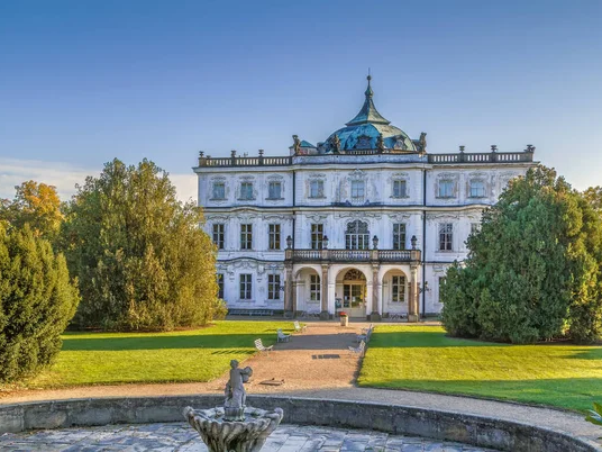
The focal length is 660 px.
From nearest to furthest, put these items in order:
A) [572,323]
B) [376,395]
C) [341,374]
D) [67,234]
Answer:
[376,395], [341,374], [572,323], [67,234]

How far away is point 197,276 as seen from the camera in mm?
35713

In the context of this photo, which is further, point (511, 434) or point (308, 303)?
point (308, 303)

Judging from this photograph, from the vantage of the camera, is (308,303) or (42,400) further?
(308,303)

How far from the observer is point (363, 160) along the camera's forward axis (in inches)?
1833

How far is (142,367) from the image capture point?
69.8ft

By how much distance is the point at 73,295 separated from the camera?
66.5 ft

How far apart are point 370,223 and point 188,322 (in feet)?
53.3

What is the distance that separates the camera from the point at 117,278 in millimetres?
33643

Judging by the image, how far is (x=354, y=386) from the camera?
18907mm

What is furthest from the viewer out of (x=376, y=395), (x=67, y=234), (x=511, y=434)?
(x=67, y=234)

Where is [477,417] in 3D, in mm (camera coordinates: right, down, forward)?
(3618, 3919, 13617)

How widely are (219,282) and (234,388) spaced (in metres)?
37.1

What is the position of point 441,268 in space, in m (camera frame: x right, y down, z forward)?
(9.68, 2.89, 45.66)

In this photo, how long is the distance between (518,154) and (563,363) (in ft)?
81.1

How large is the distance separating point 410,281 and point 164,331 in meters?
17.0

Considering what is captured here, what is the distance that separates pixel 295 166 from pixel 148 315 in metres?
17.9

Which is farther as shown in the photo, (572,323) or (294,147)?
(294,147)

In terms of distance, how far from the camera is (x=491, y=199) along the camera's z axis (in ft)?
149

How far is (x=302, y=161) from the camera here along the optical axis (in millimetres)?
47292

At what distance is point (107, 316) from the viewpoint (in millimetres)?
33602

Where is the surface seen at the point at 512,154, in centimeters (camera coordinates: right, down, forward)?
(1439, -485, 4528)

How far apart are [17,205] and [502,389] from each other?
48152 millimetres
